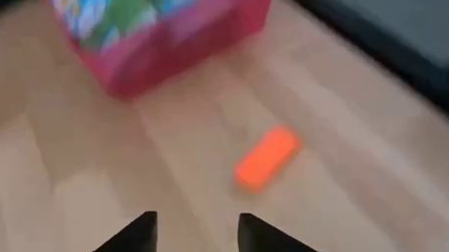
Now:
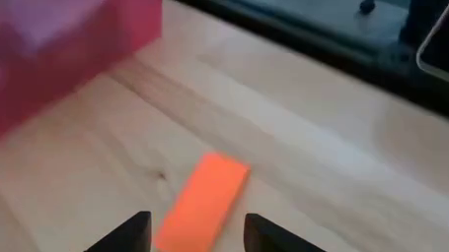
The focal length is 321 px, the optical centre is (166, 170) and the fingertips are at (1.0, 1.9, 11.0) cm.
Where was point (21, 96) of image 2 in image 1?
[163, 67]
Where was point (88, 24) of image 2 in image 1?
[215, 23]
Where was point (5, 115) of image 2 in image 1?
[152, 78]
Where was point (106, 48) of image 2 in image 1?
[222, 37]
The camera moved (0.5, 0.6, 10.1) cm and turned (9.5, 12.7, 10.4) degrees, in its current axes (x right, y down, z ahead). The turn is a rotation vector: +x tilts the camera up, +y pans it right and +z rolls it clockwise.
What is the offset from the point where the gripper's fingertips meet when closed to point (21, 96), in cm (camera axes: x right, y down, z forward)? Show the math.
Same point in image 1: (163, 67)
Lens distortion: small
Corrected for the turn = (163, 67) rotated by (-9.5, -12.7, -10.4) degrees = (78, 129)
Disparity in x = 78 - 21 = 57 px
Pixels from centre = 78 - 166 = -88 px
Depth = (focal length * move right - pixels from centre * move ahead) / disparity = (321 * 0.5 - (-88) * 10.1) / 57 = (160.5 - (-888.8)) / 57 = 1049.3 / 57 = 18.4 cm
Right of the camera = (x - centre x) * depth / focal length = (21 - 166) * 18.4 / 321 = -8.3 cm
Down from the camera = (y - centre y) * depth / focal length = (96 - 170) * 18.4 / 321 = -4.2 cm
Offset = (right, down, depth) - fingertips = (-8.3, -4.2, 18.4) - (1.0, 1.9, 11.0) = (-9.3, -6.1, 7.4) cm
Would the fingertips close on that exact spot? no
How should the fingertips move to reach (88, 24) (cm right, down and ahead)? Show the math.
Same point in image 1: (215, 23)
Lens distortion: small
Corrected for the turn = (215, 23) rotated by (-9.5, -12.7, -10.4) degrees = (122, 84)
Disparity in y = 84 - 24 = 60 px
Pixels from centre = 84 - 170 = -86 px
Depth = (focal length * move down - pixels from centre * move ahead) / disparity = (321 * 0.6 - (-86) * 10.1) / 60 = (192.6 - (-868.6)) / 60 = 1061.2 / 60 = 17.7 cm
Right of the camera: about -4.4 cm
Down from the camera: about -8.2 cm
Offset = (right, down, depth) - fingertips = (-4.4, -8.2, 17.7) - (1.0, 1.9, 11.0) = (-5.4, -10.1, 6.7) cm
Would the fingertips close on that exact spot? no
